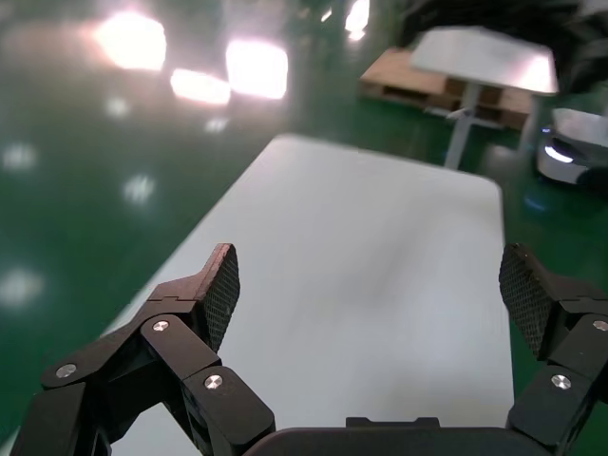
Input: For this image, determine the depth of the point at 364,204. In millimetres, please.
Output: 817 millimetres
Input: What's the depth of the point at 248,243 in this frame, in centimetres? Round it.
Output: 70 centimetres
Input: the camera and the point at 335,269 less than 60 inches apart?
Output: yes
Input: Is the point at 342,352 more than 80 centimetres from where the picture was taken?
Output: no
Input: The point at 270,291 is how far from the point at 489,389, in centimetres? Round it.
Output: 34 centimetres
